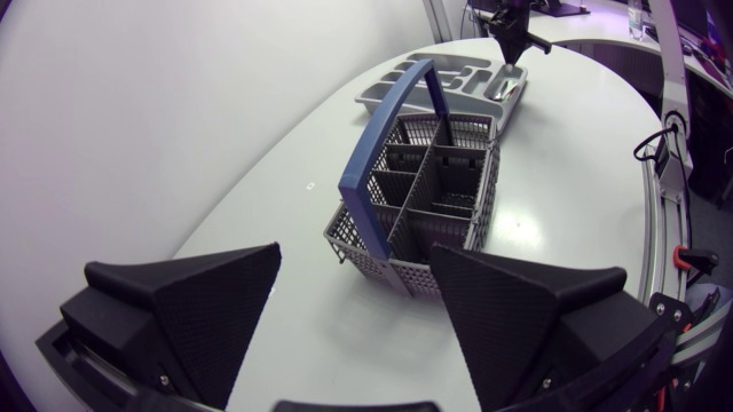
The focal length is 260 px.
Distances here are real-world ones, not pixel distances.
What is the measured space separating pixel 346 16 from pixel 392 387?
1018mm

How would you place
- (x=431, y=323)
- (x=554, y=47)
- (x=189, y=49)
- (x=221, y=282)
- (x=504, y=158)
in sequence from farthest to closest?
1. (x=554, y=47)
2. (x=189, y=49)
3. (x=504, y=158)
4. (x=431, y=323)
5. (x=221, y=282)

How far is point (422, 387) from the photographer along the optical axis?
8.73 inches

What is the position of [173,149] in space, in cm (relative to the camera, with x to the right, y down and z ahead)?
(-46.2, -9.5, 53.7)

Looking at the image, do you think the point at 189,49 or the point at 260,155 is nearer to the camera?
the point at 189,49

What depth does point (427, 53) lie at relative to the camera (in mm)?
668

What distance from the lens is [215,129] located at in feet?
2.004

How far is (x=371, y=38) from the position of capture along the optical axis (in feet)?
2.960

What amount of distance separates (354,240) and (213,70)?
0.581m

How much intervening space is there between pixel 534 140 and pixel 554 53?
0.473 meters

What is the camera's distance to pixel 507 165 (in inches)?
14.95

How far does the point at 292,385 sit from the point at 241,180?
0.577 metres

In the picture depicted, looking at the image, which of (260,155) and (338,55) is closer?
(260,155)

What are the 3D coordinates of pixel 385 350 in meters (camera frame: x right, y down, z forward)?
(0.036, 0.200, 0.270)

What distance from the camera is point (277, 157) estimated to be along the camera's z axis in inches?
26.87

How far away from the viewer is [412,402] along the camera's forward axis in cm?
21.2

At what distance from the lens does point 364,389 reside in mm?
241

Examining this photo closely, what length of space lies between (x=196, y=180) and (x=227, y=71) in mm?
303

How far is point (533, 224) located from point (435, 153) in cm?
17.4

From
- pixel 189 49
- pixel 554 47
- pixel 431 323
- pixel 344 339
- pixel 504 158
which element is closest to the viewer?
pixel 431 323

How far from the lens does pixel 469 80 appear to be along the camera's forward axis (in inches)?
20.21

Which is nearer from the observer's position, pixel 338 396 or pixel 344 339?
pixel 338 396

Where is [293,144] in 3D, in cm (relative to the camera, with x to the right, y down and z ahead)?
(-17.0, -11.6, 69.5)
